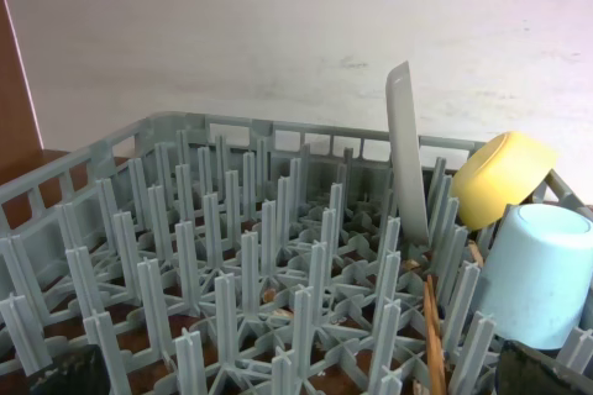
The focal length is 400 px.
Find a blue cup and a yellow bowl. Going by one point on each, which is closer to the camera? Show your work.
Blue cup: at (535, 277), depth ≈ 26.3 cm
Yellow bowl: at (503, 173), depth ≈ 39.5 cm
Compare the depths: 26.3 < 39.5
Answer: blue cup
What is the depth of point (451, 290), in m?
0.35
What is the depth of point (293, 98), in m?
0.58
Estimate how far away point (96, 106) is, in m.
0.64
